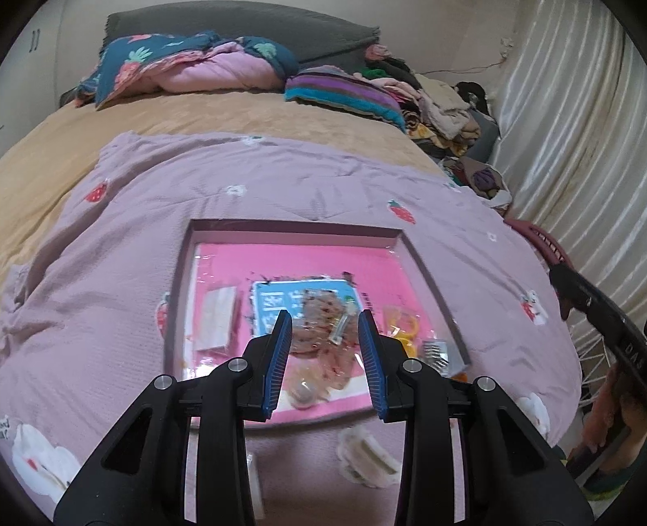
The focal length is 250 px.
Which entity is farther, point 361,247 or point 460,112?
point 460,112

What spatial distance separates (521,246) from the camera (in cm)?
53.5

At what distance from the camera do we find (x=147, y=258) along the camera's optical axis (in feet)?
0.81

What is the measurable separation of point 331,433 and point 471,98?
91.85 inches

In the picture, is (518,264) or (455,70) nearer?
(518,264)

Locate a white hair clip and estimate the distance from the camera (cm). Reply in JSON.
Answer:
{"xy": [367, 461], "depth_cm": 16.0}

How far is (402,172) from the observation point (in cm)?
63.3

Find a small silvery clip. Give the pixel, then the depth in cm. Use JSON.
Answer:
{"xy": [435, 352], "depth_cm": 25.4}

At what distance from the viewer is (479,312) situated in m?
0.34

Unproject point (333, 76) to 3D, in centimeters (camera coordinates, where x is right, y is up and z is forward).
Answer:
(4.5, 85.9, 93.1)

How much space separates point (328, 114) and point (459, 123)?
1.12 m

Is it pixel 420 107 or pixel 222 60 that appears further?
pixel 420 107

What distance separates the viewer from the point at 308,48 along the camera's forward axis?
133.2cm

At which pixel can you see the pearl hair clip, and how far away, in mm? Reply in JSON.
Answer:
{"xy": [304, 392], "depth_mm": 205}

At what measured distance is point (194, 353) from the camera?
0.675 feet

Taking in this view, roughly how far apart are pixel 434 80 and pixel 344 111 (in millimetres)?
1205

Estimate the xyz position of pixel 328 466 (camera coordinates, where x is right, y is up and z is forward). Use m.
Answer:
(0.004, -0.178, 0.167)

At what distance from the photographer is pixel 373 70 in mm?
1382

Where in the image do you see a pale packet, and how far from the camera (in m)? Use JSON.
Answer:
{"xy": [216, 325], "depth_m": 0.214}

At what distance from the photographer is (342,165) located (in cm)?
54.3

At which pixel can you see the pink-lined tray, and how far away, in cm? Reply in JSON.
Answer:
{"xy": [291, 227], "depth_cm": 32.2}

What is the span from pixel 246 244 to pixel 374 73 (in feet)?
5.70

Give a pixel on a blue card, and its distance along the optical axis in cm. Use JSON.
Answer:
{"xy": [275, 302], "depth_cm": 26.9}
